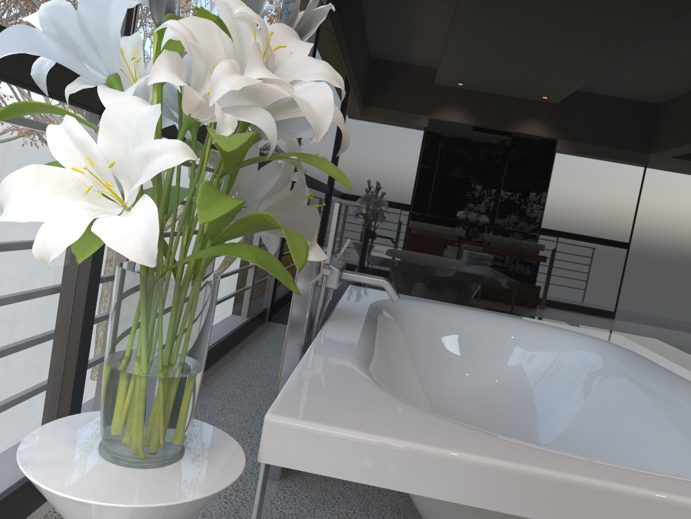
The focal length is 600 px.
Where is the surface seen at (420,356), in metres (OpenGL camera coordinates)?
(0.33, -0.45, -2.63)

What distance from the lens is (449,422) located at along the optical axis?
3.72 feet

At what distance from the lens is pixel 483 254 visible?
13.3 ft

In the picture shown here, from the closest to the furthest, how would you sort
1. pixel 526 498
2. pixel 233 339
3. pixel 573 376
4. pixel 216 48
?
pixel 216 48 → pixel 526 498 → pixel 573 376 → pixel 233 339

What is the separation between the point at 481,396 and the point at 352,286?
2.57 feet

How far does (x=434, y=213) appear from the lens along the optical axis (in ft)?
13.3

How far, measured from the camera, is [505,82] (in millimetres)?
3966

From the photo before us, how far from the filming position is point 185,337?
31.3 inches

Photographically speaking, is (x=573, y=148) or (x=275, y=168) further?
(x=573, y=148)

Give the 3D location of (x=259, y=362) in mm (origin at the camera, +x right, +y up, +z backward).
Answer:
(-450, -570, -3132)

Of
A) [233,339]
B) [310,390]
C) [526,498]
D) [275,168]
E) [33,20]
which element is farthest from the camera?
[233,339]

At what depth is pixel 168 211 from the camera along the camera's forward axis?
2.94 ft

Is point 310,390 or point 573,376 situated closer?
point 310,390

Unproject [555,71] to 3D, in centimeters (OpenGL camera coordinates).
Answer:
(138, 120, -394)

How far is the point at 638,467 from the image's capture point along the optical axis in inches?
73.9

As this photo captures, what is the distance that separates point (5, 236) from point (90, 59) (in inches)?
61.0

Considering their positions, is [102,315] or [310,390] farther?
[102,315]

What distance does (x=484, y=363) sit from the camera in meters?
2.70

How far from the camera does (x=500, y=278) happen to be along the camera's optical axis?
4.05 meters

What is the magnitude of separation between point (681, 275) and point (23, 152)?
12.7 ft

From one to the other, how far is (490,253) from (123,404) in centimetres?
350

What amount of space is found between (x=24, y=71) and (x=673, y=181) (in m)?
3.92

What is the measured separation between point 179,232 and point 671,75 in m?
4.01
